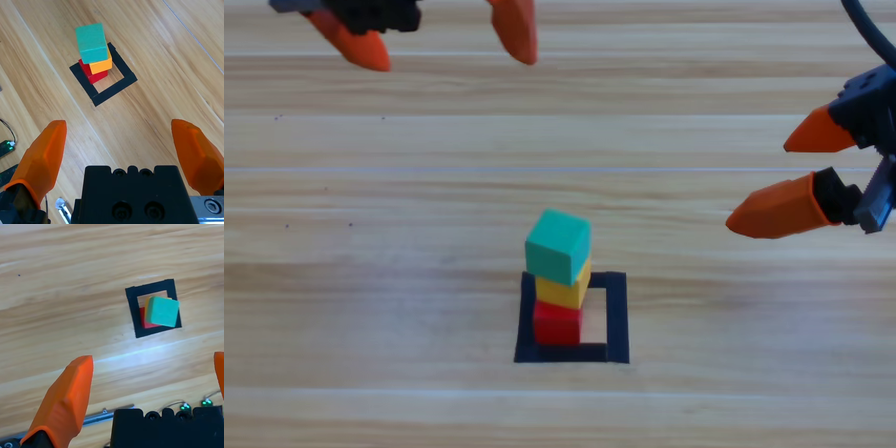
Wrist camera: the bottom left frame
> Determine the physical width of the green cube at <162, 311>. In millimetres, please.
roughly 61 mm
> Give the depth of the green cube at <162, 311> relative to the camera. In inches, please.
roughly 13.4 in
